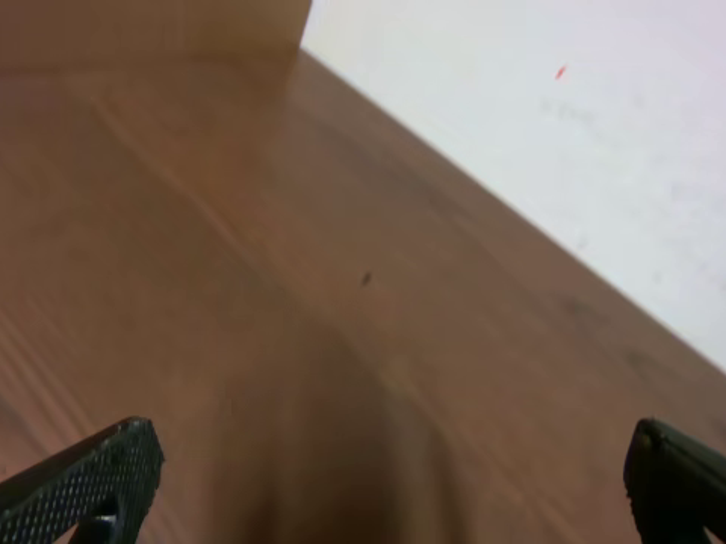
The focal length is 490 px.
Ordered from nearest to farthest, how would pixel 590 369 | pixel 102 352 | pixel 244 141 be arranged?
pixel 102 352 → pixel 590 369 → pixel 244 141

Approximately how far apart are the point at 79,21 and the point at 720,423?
75.8 cm

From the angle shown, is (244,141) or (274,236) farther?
(244,141)

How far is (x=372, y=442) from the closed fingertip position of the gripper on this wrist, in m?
0.259

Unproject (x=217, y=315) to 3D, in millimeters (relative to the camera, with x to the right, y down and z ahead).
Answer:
(-107, 32, 366)

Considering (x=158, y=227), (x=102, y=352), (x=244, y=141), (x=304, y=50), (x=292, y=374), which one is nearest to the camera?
(x=102, y=352)

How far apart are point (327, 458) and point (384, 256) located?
0.214 m

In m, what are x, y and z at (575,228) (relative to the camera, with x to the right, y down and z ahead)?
(0.265, -0.054, 0.599)

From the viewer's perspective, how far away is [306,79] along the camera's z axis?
0.674 metres

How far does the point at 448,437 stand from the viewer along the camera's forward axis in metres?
0.363

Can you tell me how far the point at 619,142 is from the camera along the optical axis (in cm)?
52.8

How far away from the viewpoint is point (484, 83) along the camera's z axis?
0.593 m

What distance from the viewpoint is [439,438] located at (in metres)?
0.360

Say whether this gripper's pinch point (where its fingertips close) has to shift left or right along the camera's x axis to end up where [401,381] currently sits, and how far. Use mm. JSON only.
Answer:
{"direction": "right", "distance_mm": 27}

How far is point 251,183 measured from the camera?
484mm

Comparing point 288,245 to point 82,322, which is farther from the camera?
point 288,245

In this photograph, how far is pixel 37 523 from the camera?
0.224 ft

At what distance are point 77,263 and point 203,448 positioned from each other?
165 millimetres

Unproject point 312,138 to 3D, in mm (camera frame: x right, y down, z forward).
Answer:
(-59, -156, 577)

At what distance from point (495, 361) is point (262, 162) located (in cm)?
30.5

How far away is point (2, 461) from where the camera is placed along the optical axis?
0.853 feet

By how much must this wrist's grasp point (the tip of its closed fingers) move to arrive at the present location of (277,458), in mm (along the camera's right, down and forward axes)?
(-57, 83, 215)

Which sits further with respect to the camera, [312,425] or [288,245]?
[288,245]

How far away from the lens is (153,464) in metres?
0.098

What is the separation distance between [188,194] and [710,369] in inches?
23.60

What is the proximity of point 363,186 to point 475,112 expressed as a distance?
0.190 meters

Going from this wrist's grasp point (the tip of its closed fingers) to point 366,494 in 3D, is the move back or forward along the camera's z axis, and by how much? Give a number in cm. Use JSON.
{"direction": "forward", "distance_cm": 21.8}
